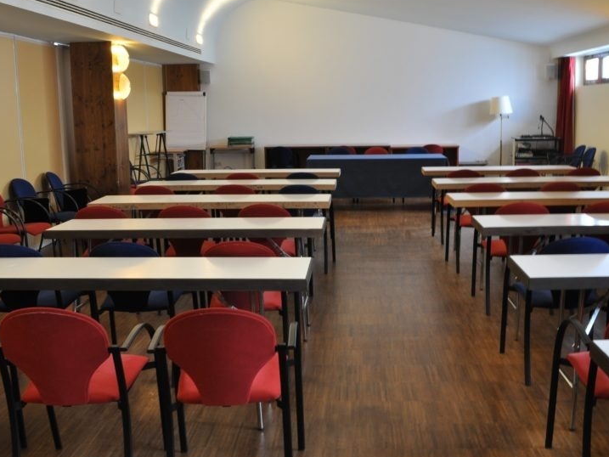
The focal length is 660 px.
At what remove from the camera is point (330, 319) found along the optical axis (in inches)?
204

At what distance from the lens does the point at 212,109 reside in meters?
13.8

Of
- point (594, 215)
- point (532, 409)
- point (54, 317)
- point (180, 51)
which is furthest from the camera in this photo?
point (180, 51)

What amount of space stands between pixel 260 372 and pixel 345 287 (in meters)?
3.08

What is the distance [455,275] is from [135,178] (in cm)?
693

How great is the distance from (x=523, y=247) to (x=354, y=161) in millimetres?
5321

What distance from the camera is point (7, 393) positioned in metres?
2.96

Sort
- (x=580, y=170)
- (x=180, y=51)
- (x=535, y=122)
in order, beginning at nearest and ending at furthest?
(x=580, y=170) < (x=180, y=51) < (x=535, y=122)

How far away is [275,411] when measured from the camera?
3696mm

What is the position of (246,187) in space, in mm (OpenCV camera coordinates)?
(-603, -432, 6943)

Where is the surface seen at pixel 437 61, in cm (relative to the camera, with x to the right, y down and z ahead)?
(268, -338, 1326)

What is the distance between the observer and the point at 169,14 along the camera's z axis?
10125mm

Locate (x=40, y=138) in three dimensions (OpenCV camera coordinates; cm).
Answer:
(-331, -114, 835)

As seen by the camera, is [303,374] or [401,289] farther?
[401,289]

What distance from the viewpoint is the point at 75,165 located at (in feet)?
29.9

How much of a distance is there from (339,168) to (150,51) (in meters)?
3.52

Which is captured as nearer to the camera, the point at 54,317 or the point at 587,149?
the point at 54,317

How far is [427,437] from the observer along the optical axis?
335 centimetres

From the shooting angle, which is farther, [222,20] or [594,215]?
[222,20]

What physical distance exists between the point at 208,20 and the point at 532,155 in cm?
667

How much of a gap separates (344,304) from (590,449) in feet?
9.09

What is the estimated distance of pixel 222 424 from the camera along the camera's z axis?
3.57m

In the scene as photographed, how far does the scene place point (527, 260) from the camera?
3.69 metres
